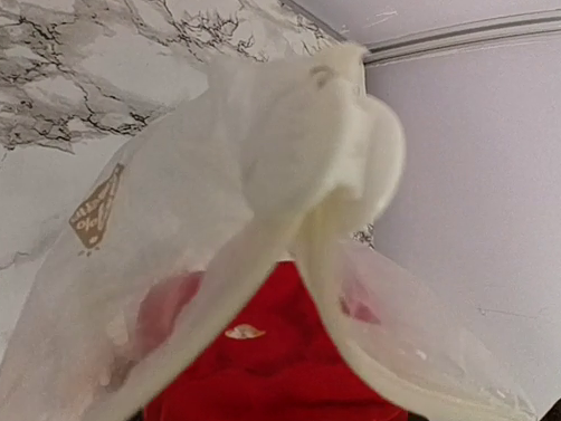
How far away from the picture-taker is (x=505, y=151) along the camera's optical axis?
1.684 ft

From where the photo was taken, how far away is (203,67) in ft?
1.06

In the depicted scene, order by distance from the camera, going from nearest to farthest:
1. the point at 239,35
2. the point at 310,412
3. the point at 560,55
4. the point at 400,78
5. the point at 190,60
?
the point at 310,412
the point at 190,60
the point at 239,35
the point at 560,55
the point at 400,78

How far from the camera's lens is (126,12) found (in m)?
0.25

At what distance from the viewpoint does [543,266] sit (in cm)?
47.5

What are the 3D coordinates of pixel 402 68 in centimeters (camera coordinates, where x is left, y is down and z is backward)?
(-21.7, -24.9, -61.1)

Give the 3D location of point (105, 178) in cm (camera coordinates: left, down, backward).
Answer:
(12.2, -2.3, -24.4)

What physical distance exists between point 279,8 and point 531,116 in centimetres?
40.9

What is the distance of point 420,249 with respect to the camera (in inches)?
23.36

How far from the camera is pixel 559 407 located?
118 mm

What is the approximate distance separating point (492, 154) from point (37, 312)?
0.60 metres

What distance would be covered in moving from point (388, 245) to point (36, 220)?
543mm

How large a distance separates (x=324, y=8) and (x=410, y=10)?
132 mm

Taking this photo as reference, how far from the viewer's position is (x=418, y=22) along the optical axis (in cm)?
52.7

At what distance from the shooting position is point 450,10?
0.48 metres

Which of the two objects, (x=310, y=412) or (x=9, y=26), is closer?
(x=310, y=412)

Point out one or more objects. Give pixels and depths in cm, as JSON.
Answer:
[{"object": "pepper", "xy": [272, 384], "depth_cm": 6.7}]
